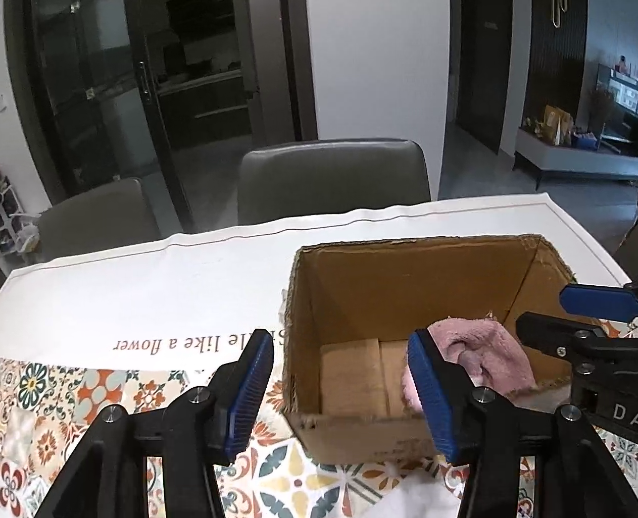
### Can you tell how far the open cardboard box near (x=385, y=268) is from the camera? Round it.
Roughly 10 inches.

### Can you tell how far the surface at (x=560, y=91) is from the camera? Round it.
Roughly 66 inches.

### Can you tell how far the surface at (x=509, y=290) is from the camera? Round it.
Roughly 11 inches.

